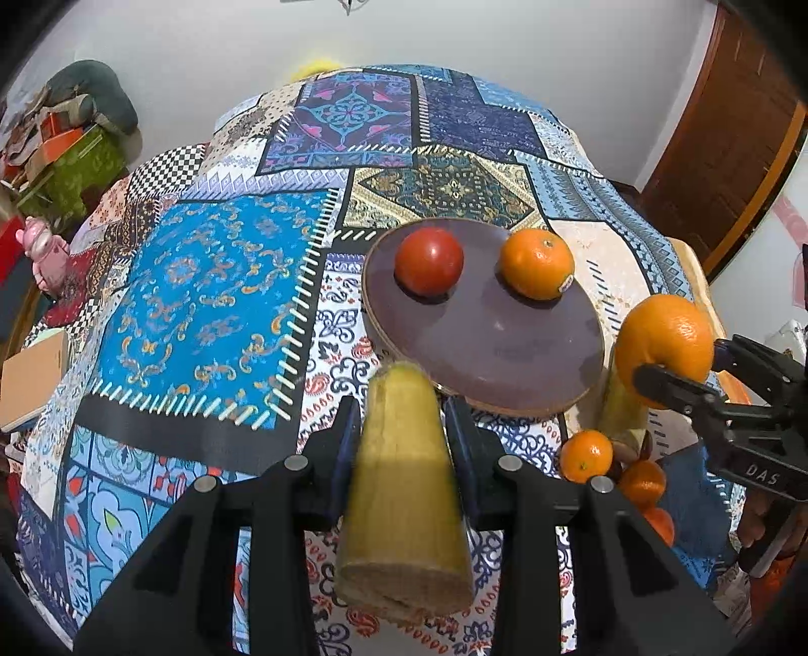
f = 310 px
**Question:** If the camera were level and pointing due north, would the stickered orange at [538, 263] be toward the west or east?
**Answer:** east

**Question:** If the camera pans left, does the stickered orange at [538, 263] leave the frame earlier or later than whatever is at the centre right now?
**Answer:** earlier

